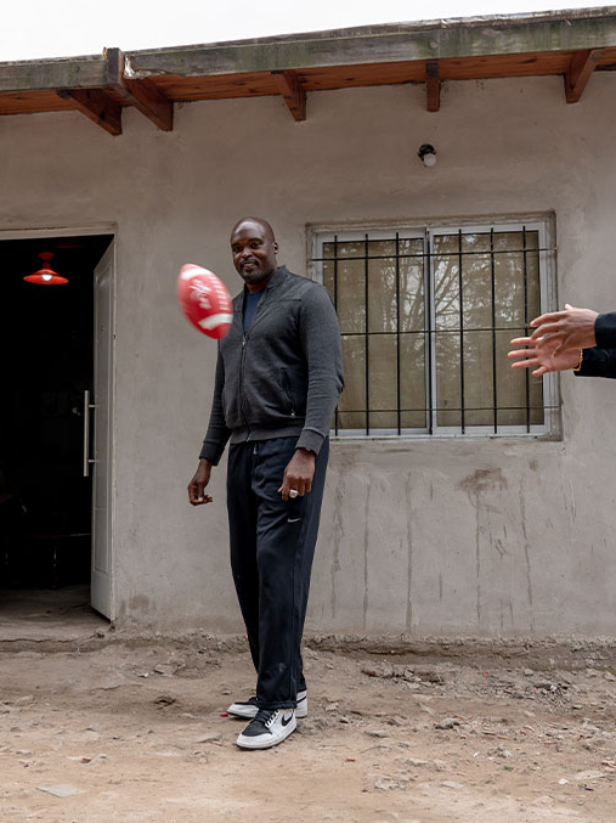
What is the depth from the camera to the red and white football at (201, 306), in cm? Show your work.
Opposite edges: (185, 264), (222, 338)
Physical size across the line of sight ≈ 37.3 cm
Apparent size = √((222 − 185)² + (338 − 264)²) = 83 px
Focal length ≈ 910 px
Distance from the camera = focal length × physical size ÷ apparent size = 910 × 37.3 ÷ 83 = 409.0 cm
